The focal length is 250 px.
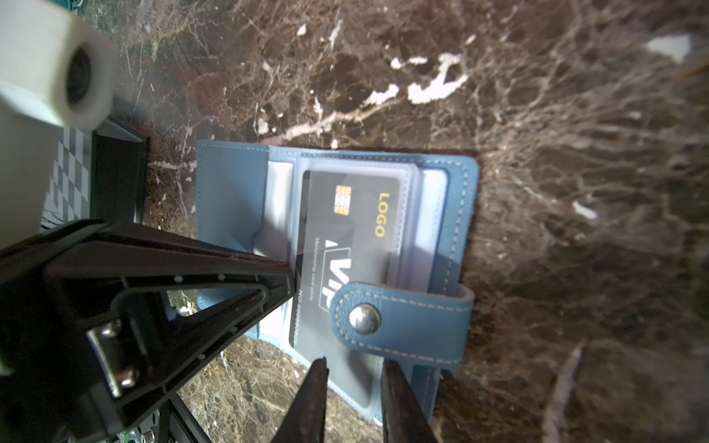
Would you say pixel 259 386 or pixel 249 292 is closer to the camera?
pixel 249 292

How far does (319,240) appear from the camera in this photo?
0.373 ft

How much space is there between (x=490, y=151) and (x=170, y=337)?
15.2cm

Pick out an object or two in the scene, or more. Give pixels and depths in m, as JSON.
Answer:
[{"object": "VIP card", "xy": [345, 214], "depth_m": 0.104}, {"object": "counter", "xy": [575, 153], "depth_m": 0.071}, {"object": "card holder", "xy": [456, 214], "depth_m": 0.084}]

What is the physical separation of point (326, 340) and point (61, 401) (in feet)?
0.29

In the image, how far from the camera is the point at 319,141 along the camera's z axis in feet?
0.40

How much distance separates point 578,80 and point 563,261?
0.05 m

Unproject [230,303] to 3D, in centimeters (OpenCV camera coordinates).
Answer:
(-6.0, 3.4, 12.3)

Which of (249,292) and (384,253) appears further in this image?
(249,292)

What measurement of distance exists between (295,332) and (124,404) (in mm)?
66

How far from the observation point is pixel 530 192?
7.7 centimetres

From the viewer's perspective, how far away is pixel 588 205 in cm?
7.0

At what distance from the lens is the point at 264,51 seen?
142 millimetres

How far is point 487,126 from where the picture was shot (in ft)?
0.27

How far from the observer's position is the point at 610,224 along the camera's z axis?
0.07 metres

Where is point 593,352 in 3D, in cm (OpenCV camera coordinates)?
(6.9, 3.3, 7.1)

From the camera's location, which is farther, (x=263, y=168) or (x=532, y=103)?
(x=263, y=168)

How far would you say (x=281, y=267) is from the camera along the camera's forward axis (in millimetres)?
119
